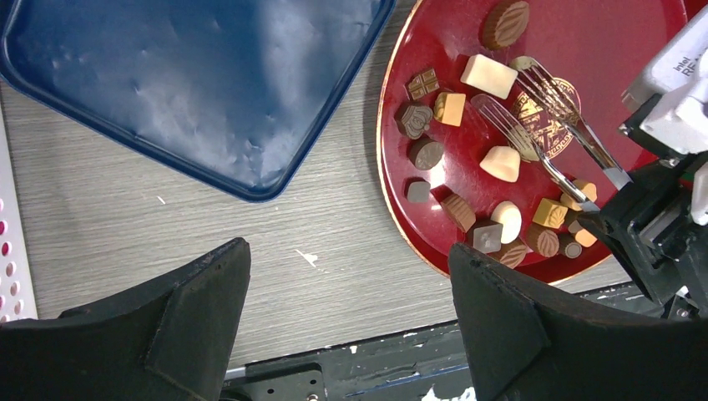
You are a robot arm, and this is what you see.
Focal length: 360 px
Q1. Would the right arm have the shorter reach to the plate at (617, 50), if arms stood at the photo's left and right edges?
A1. Yes

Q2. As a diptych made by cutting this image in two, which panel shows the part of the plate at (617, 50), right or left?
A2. Right

